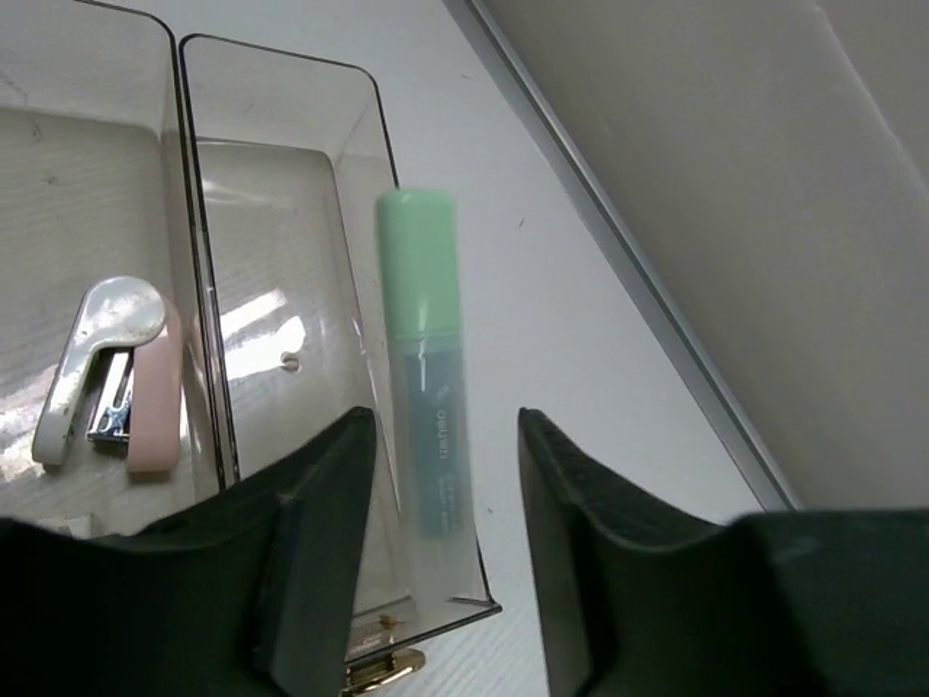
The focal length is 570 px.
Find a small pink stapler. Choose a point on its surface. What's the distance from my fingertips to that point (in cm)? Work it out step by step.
Where the fingertips would meet: pixel (446, 418), depth ≈ 14.9 cm
Small pink stapler: pixel (127, 325), depth ≈ 19.3 cm
Ahead = object depth - fingertip depth = 19.3 - 14.9 = 4.4 cm
Right of the fingertips ≈ -11.1 cm
Down from the fingertips ≈ -2.7 cm
Total distance = √(ahead² + right² + down²) = √(4.4² + (-11.1)² + (-2.7)²) = 12.2 cm
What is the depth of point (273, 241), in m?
0.26
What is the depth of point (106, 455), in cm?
20.2
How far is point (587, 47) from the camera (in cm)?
38.9
